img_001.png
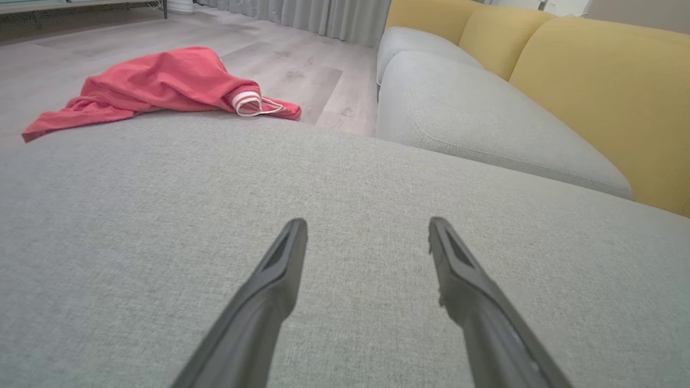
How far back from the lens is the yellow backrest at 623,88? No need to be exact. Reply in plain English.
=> That's 0.79 metres.
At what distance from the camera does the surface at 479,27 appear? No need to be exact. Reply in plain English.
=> That's 2.12 metres.
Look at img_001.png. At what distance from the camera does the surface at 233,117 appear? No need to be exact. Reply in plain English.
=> Approximately 0.42 metres.
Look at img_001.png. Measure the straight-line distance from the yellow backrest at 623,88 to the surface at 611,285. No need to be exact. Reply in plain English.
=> Straight line: 0.85 metres.
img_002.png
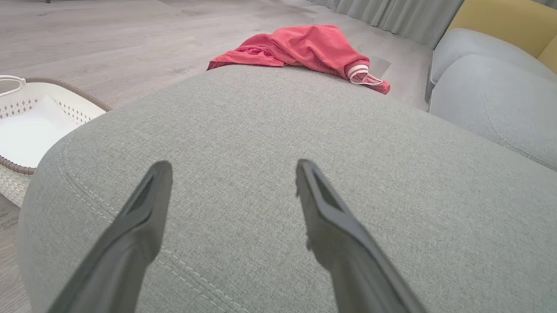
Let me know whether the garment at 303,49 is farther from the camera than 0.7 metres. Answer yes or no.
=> no
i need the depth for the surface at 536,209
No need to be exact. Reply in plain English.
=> 0.35 metres.
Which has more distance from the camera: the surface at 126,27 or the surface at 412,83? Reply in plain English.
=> The farther one is the surface at 412,83.
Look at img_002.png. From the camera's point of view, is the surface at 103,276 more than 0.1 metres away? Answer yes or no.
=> no
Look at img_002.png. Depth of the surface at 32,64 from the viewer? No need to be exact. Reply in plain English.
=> 0.92 metres or so.
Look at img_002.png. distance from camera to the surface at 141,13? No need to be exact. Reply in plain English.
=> Roughly 1.61 metres from the viewpoint.
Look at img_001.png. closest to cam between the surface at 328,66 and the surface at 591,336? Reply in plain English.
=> the surface at 591,336
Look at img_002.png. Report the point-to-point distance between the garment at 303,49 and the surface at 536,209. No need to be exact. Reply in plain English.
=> Around 0.37 metres, point to point.
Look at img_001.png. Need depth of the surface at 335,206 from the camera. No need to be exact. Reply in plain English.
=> The surface at 335,206 sits about 0.28 metres away.
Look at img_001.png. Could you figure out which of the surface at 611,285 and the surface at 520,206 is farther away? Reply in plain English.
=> That's the surface at 520,206.
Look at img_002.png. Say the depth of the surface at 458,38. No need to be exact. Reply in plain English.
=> About 1.99 metres from the camera.
